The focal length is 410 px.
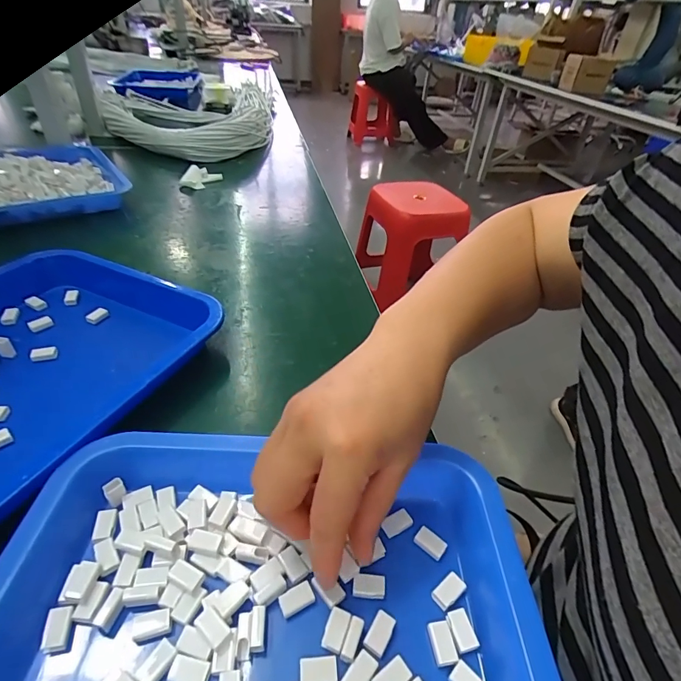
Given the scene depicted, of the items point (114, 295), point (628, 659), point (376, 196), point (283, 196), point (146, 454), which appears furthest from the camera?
point (376, 196)

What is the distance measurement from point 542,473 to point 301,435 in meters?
1.36

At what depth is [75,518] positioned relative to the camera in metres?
0.24

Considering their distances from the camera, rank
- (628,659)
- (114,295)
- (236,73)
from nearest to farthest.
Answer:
(628,659)
(114,295)
(236,73)

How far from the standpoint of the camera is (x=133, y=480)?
25.8cm

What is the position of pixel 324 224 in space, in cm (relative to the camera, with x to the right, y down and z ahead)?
(-2.2, -16.7, 58.9)

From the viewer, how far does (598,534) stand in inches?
7.07

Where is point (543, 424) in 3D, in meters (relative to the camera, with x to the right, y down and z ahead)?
(0.668, 0.275, 1.346)

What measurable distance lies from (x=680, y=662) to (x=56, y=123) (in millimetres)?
1051

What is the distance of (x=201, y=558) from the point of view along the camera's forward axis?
22.9cm

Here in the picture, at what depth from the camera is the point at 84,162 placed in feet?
2.35

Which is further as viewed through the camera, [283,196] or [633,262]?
[283,196]

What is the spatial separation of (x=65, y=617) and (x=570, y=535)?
0.30m

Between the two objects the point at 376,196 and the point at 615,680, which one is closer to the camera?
the point at 615,680

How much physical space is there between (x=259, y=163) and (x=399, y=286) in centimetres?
84.3

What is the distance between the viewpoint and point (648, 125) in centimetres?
163.7

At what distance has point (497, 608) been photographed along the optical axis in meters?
0.22

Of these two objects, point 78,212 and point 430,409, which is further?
point 78,212

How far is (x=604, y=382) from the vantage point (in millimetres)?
219

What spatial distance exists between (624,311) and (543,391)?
124.6 centimetres

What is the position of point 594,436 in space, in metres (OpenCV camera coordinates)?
(0.131, 0.050, 0.212)

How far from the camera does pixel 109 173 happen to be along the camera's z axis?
0.65 meters

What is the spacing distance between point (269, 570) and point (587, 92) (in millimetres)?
2675
